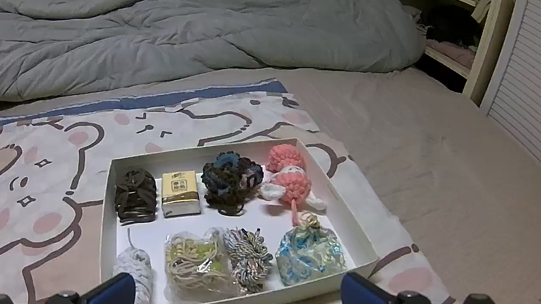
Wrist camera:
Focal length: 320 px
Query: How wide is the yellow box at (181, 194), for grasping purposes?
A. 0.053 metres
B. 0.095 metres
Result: A. 0.053 metres
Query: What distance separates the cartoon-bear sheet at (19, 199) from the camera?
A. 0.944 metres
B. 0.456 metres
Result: B. 0.456 metres
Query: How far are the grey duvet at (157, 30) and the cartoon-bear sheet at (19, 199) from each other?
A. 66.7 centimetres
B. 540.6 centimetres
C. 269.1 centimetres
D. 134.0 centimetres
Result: A. 66.7 centimetres
